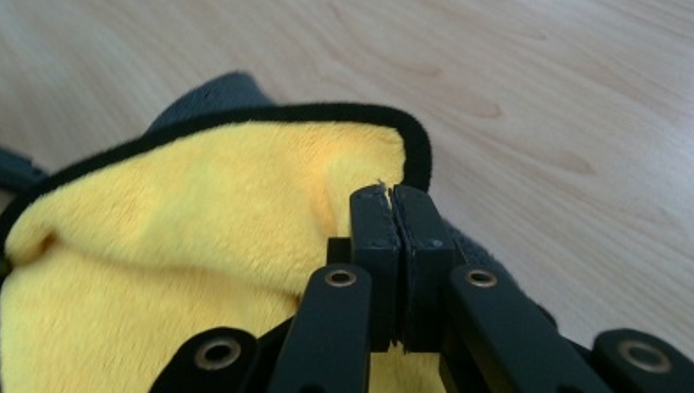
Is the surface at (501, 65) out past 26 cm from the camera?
Nope
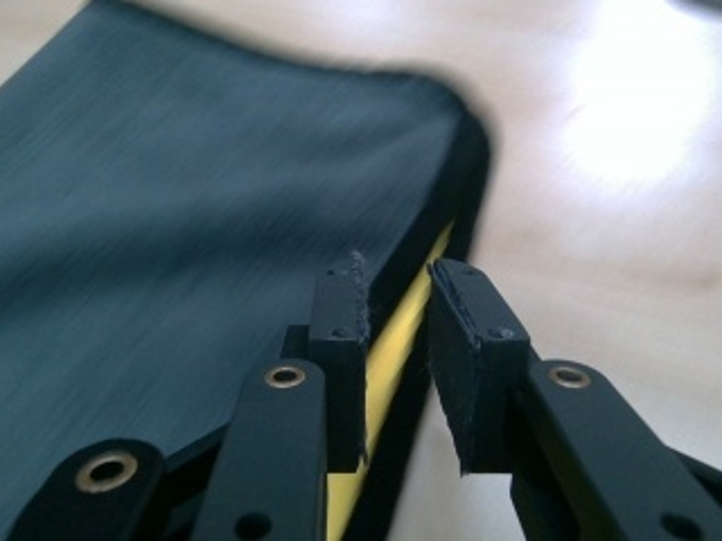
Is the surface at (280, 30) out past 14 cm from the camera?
Yep
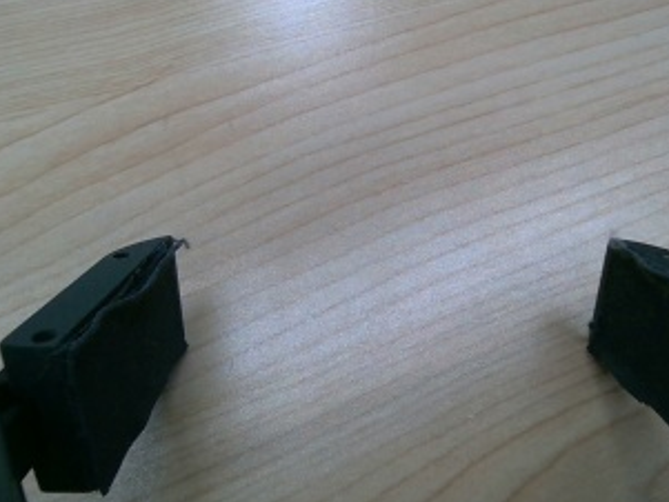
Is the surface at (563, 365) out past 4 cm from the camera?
Yep
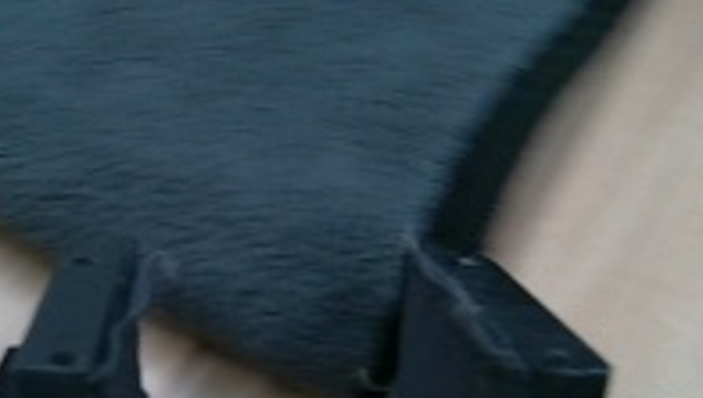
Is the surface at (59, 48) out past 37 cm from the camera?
Nope
